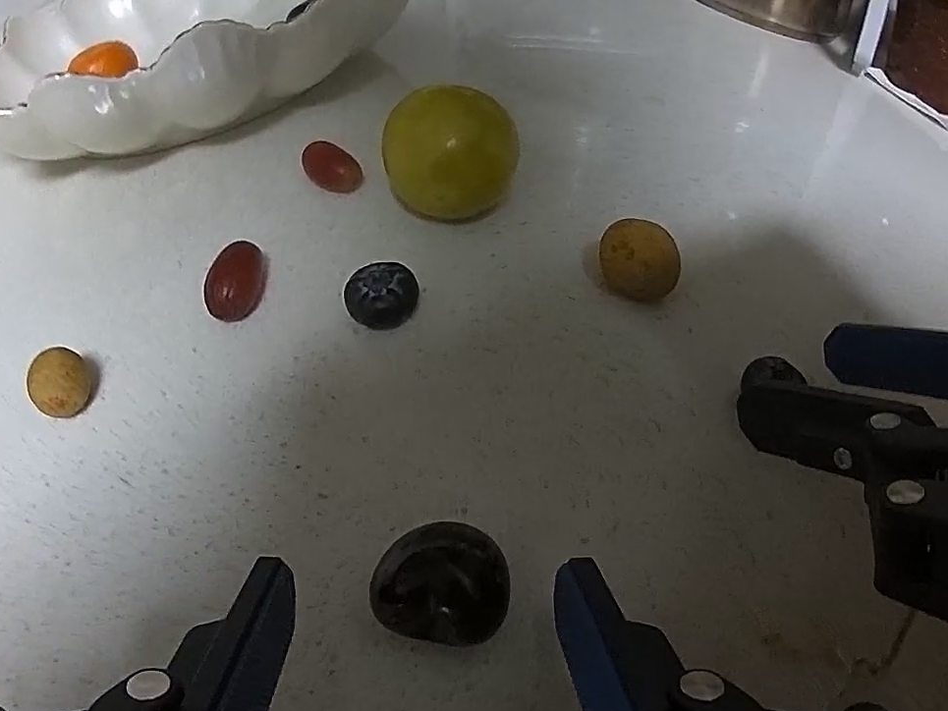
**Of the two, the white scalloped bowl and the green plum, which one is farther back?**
The white scalloped bowl.

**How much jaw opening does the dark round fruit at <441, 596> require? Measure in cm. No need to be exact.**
About 3 cm.

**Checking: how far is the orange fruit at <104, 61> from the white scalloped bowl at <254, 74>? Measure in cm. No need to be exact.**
About 13 cm.

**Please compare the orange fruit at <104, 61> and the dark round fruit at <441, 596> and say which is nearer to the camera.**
The dark round fruit.

